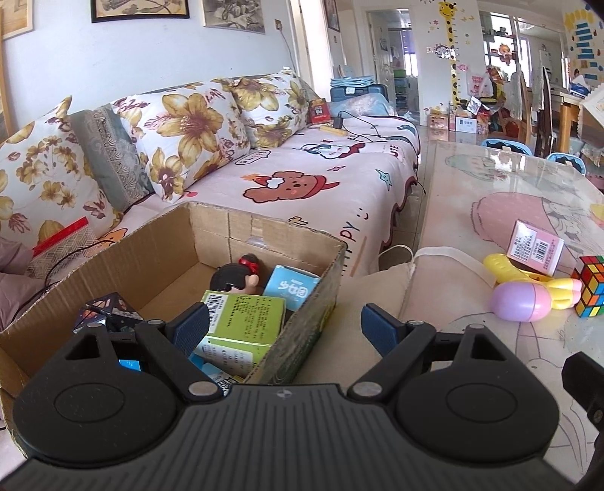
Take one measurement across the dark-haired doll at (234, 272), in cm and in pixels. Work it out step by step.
Actual span ≈ 4.5 cm
Edge pixels: (214, 272), (257, 274)
Span in the image = sqrt((257 - 214)^2 + (274 - 272)^2) = 43 px
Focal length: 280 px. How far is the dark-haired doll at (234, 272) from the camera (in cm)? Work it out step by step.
Depth = focal length * actual span / span in the image = 280 * 4.5 / 43 = 29.3 cm
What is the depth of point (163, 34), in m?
0.867
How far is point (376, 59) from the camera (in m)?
3.294
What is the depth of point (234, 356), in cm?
17.6
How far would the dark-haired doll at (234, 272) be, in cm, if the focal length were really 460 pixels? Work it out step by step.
Depth = focal length * actual span / span in the image = 460 * 4.5 / 43 = 48.1 cm
